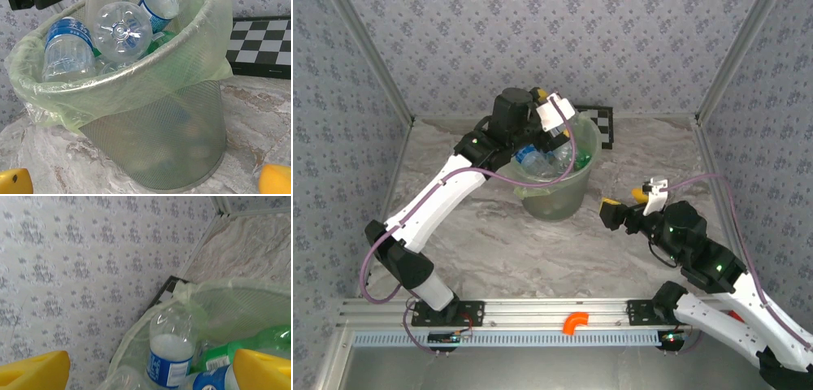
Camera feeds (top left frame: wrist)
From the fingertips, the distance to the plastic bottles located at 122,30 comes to 17 centimeters.
